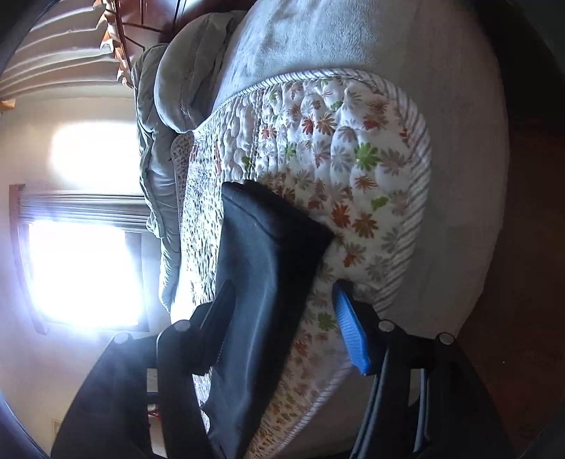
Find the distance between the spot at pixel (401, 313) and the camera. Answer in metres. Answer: The distance from the camera to the spot at pixel (401, 313) is 0.10 m.
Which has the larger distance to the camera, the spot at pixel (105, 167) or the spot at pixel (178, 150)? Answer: Between the spot at pixel (105, 167) and the spot at pixel (178, 150), the object deeper in the scene is the spot at pixel (105, 167).
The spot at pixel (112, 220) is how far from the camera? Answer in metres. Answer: Looking through the camera, the spot at pixel (112, 220) is about 1.58 m away.
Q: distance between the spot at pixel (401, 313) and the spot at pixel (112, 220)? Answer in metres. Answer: The spot at pixel (401, 313) and the spot at pixel (112, 220) sit about 2.25 m from each other.
